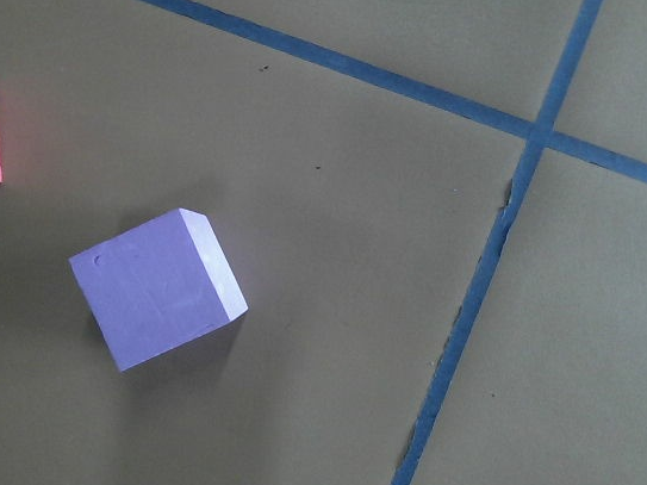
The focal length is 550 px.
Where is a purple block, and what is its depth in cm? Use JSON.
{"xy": [157, 283], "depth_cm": 26.1}
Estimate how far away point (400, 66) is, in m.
0.31
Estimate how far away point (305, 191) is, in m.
0.32
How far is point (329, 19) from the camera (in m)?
0.31
